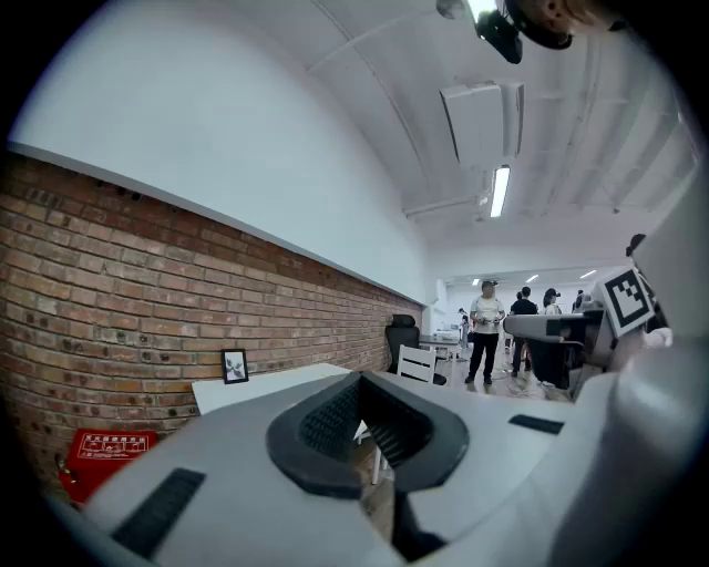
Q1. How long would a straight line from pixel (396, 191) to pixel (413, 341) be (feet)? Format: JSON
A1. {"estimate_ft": 7}

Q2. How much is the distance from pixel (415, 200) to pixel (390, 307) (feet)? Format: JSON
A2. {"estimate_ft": 7}

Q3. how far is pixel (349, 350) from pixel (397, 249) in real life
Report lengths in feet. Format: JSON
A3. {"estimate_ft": 4}

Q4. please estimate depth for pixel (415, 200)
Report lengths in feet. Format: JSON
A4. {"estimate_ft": 9}

